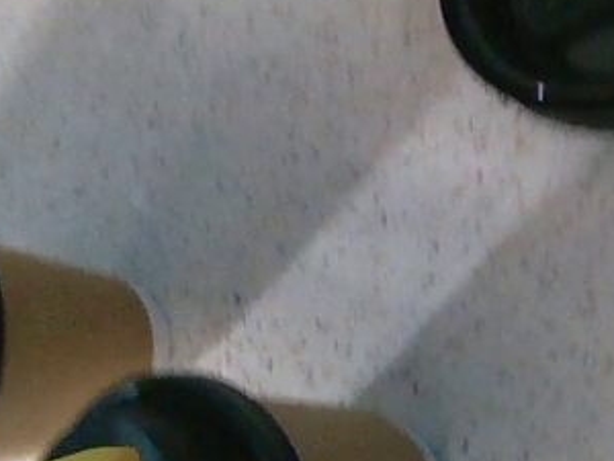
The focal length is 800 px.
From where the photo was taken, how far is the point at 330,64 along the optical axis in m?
0.30

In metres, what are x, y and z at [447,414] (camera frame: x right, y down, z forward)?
(0.044, 0.057, 0.251)

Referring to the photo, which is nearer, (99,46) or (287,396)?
(287,396)

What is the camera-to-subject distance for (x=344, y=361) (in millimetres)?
276

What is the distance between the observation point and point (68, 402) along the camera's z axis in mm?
277

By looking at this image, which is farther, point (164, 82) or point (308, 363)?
point (164, 82)

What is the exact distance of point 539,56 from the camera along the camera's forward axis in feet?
0.71

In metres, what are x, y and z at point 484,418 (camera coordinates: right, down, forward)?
(0.054, 0.057, 0.244)

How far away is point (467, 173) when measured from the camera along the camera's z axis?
10.16 inches

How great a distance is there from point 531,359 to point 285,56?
14.9 cm

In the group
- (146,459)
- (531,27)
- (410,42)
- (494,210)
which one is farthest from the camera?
(410,42)

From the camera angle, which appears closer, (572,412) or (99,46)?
(572,412)

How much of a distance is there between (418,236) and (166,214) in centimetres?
11.8

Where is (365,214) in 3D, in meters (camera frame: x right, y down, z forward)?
(0.021, -0.006, 0.279)

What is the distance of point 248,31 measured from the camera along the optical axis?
324 millimetres

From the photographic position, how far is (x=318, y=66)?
0.986 feet

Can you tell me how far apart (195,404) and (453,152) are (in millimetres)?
127

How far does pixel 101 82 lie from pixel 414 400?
21.1 cm

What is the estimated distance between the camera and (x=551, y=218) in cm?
23.9

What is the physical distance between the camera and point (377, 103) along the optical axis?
0.927 ft

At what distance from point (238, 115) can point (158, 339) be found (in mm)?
94

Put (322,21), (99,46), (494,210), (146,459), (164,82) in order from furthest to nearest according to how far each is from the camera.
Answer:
(99,46) > (164,82) > (322,21) > (494,210) > (146,459)

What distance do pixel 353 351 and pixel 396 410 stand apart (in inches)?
0.99
